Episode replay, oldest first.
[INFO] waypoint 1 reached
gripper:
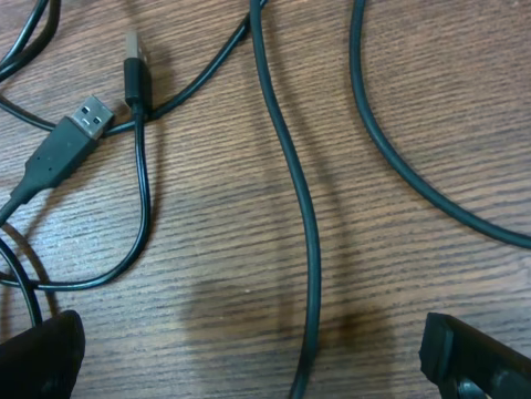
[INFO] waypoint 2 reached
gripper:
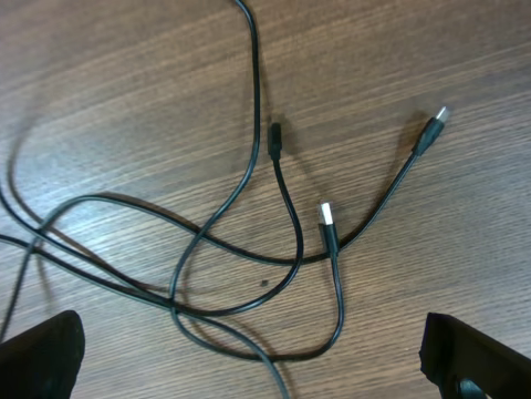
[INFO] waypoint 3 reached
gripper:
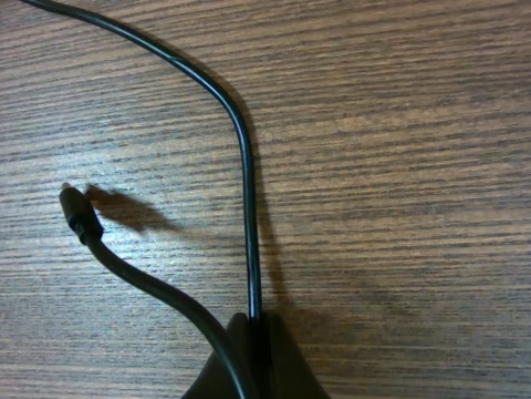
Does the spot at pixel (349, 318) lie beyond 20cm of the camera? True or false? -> False
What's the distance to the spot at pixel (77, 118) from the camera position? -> 11.4cm
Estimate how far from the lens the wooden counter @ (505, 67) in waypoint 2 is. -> 20.2cm
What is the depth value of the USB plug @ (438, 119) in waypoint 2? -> 19.5cm
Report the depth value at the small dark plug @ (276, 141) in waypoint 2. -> 20.0cm
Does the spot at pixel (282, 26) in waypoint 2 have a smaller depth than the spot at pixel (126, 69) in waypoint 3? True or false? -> False
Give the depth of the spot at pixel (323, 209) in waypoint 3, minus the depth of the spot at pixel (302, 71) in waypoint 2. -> -11.1cm
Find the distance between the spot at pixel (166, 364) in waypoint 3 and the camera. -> 10.6cm
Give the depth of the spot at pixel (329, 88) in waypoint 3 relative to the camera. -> 9.9cm
